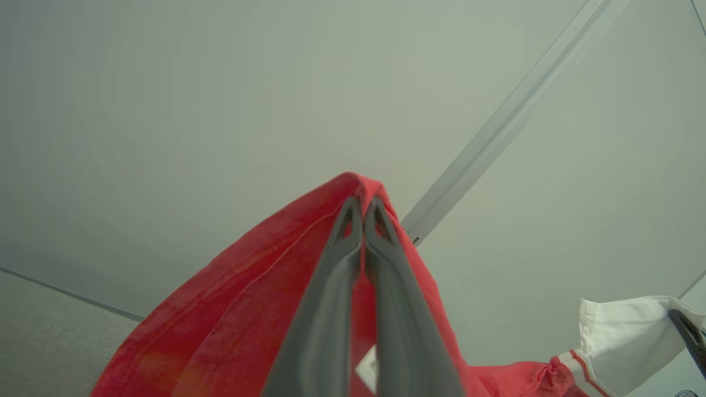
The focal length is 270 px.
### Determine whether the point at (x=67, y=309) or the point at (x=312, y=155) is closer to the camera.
The point at (x=67, y=309)

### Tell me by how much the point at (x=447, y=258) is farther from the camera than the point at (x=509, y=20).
About 0.148 metres

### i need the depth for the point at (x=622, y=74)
About 0.532 metres

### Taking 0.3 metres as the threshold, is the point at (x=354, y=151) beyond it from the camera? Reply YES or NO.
YES

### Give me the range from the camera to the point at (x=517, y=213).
About 0.618 metres

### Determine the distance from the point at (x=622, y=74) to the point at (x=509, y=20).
About 0.300 metres

